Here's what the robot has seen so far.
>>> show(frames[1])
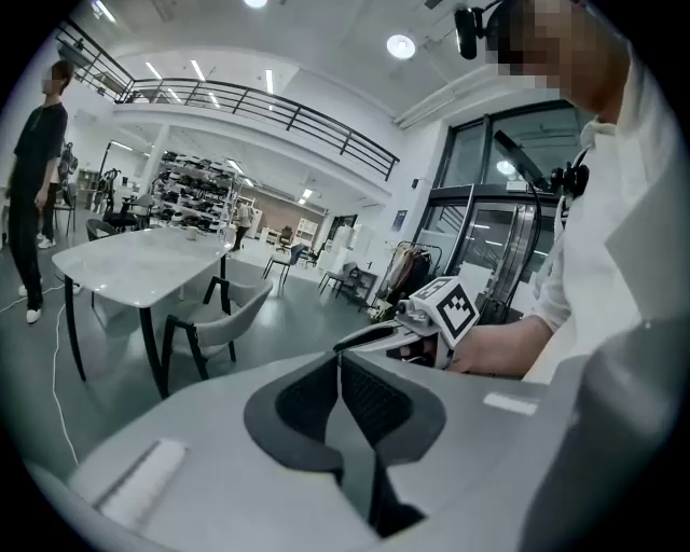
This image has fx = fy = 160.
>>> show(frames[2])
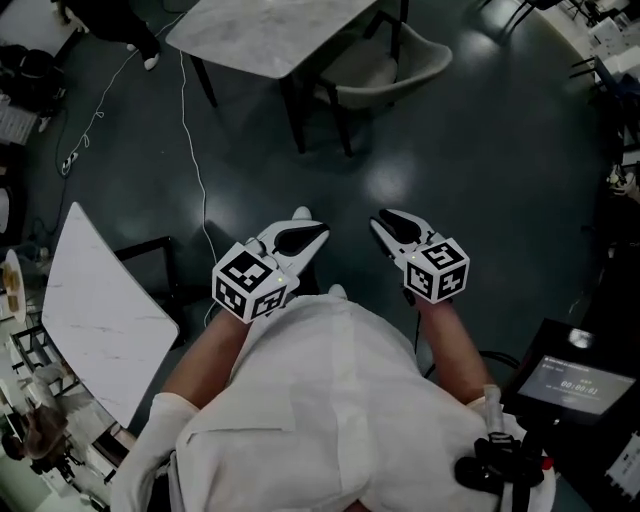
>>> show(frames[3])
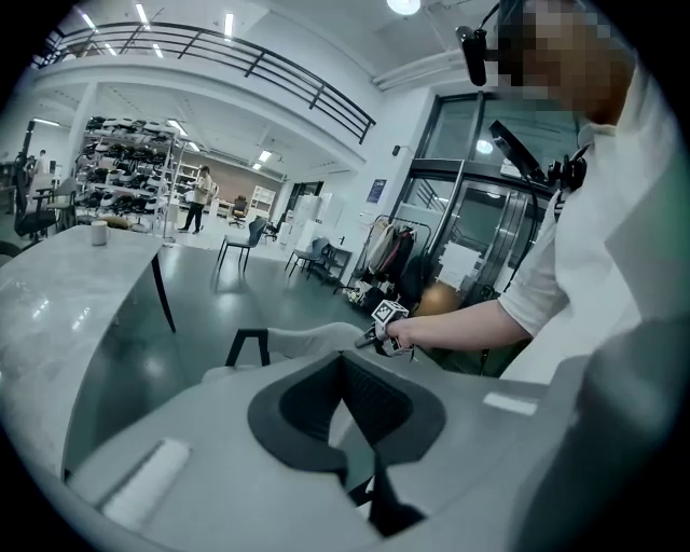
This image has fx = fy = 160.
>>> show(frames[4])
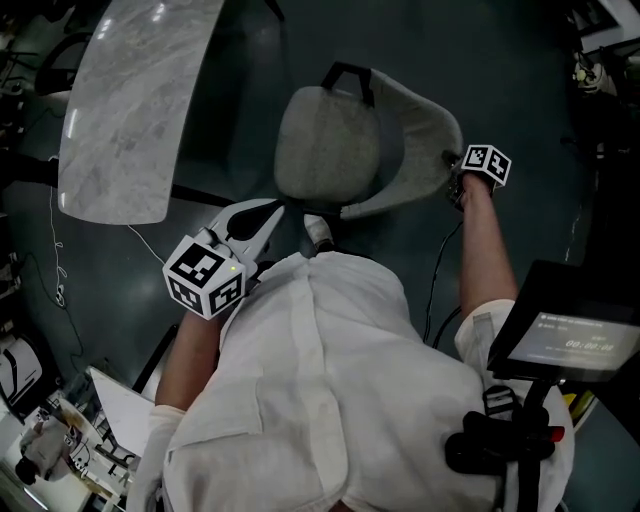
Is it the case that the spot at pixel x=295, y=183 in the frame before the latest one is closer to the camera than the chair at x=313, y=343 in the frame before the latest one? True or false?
False
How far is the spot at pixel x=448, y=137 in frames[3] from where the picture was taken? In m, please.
2.01 m
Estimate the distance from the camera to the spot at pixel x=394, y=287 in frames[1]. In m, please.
2.24 m
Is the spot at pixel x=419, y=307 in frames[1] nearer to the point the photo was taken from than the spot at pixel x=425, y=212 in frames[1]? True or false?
True
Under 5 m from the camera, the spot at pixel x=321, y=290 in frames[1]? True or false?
True
